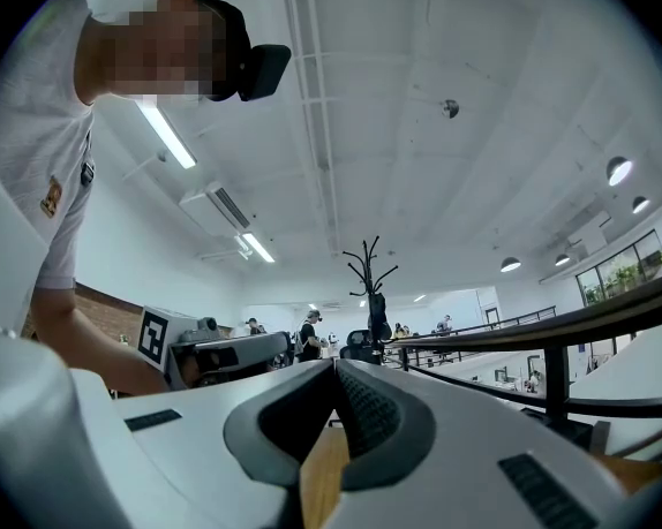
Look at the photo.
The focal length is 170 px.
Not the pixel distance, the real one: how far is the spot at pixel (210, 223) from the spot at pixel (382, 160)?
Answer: Approximately 12.9 ft.
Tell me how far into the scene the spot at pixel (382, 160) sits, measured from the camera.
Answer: About 11.1 ft from the camera.
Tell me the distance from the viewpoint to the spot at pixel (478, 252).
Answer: Somewhere near 19.3 ft.
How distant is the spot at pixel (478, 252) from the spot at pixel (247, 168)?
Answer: ~27.3 ft
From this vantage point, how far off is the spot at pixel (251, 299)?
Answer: 21.4 ft or so.
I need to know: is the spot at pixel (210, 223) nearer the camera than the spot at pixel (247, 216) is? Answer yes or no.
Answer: yes
